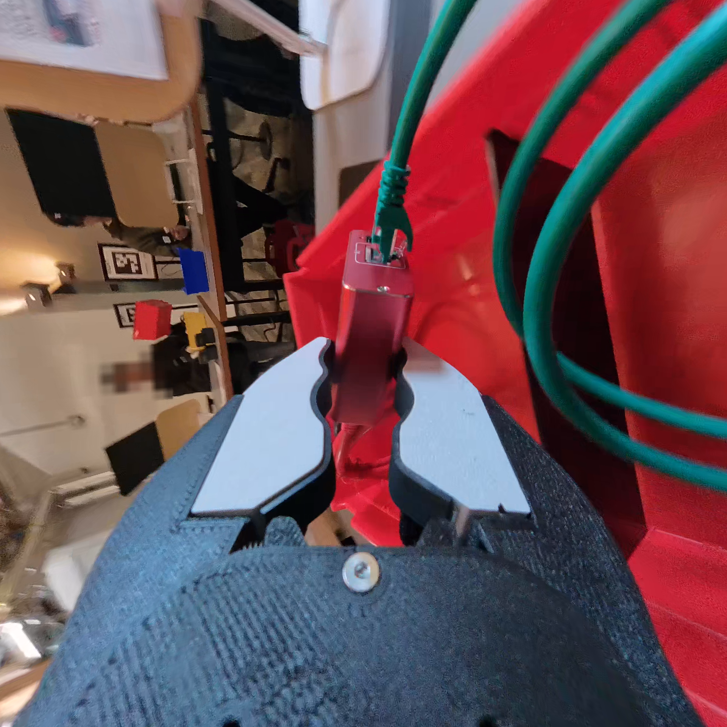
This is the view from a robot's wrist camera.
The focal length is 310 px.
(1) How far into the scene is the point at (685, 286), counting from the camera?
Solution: Approx. 5.2 in
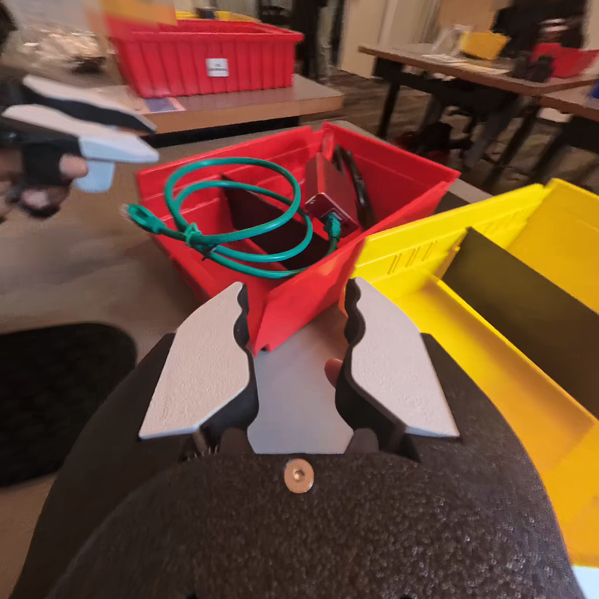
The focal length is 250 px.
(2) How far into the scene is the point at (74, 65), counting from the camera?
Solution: Approx. 24.9 in
